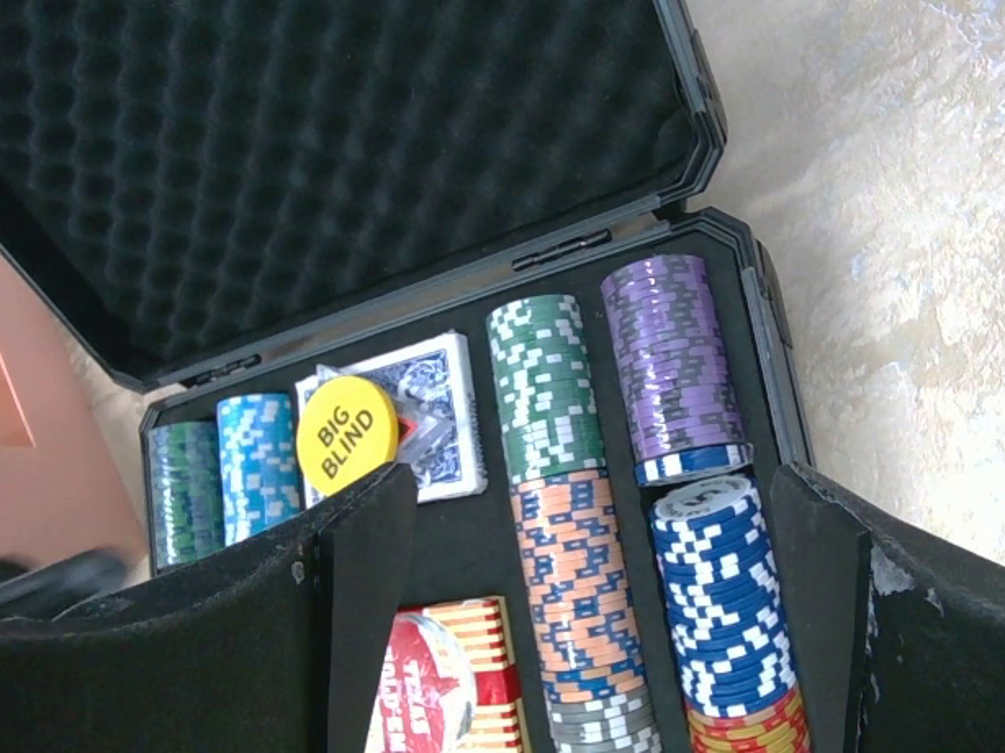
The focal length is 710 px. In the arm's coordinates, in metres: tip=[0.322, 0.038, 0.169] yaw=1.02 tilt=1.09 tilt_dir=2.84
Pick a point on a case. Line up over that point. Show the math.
Case: at (262, 179)
Where the gripper would land: (728, 487)
Offset right in the image: about -0.194 m
Offset up in the image: about 0.134 m
Image right, in the arm's axes = (cos(yaw), sin(yaw)) = (cos(1.02), sin(1.02)) = (0.523, 0.852)
Image up, in the arm's axes = (-sin(yaw), cos(yaw)) = (-0.852, 0.523)
Move = offset right * image right + offset up * image up = -0.194 * (0.523, 0.852) + 0.134 * (-0.852, 0.523) = (-0.216, -0.095) m
New position = tip + move = (0.322, 0.038) + (-0.216, -0.095) = (0.106, -0.057) m
Length of the move = sqrt((-0.216)^2 + (-0.095)^2) = 0.236 m
Lined up already (within 0.02 m)? 0.236 >= 0.02, so no
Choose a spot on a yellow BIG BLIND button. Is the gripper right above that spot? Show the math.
Yellow BIG BLIND button: at (349, 424)
Where the gripper would land: (728, 487)
Offset right in the image: about -0.148 m
Offset up in the image: about 0.025 m
Image right, in the arm's axes = (cos(yaw), sin(yaw)) = (cos(1.02), sin(1.02)) = (0.523, 0.852)
Image up, in the arm's axes = (-sin(yaw), cos(yaw)) = (-0.852, 0.523)
Move = offset right * image right + offset up * image up = -0.148 * (0.523, 0.852) + 0.025 * (-0.852, 0.523) = (-0.099, -0.113) m
New position = tip + move = (0.322, 0.038) + (-0.099, -0.113) = (0.223, -0.075) m
Length of the move = sqrt((-0.099)^2 + (-0.113)^2) = 0.150 m
Lined up (within 0.02 m)? 0.150 >= 0.02, so no
